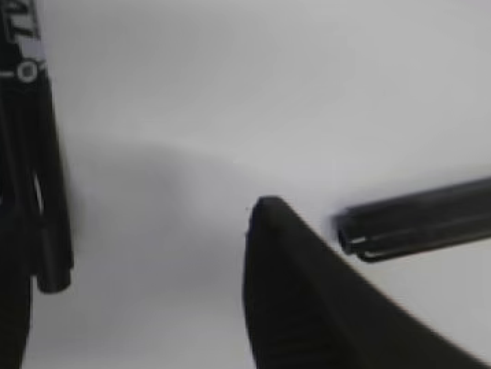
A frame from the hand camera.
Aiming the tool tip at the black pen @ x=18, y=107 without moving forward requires 2.3 cm to the left and 2.1 cm up.
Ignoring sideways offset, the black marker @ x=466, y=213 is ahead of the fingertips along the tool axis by 2.6 cm.
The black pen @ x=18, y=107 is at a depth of 12.9 cm.
